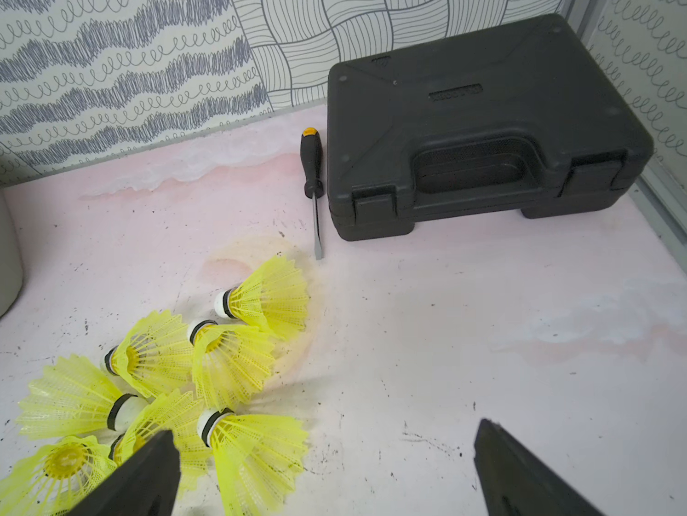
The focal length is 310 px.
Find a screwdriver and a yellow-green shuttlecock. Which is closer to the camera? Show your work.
Screwdriver: at (312, 146), depth: about 34.0 cm
Yellow-green shuttlecock: at (269, 302), depth: about 23.4 cm
Comparison: 23.4 < 34.0
Closer to the camera: yellow-green shuttlecock
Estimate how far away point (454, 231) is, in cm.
27.8
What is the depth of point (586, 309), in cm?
22.5
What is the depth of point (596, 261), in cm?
23.9
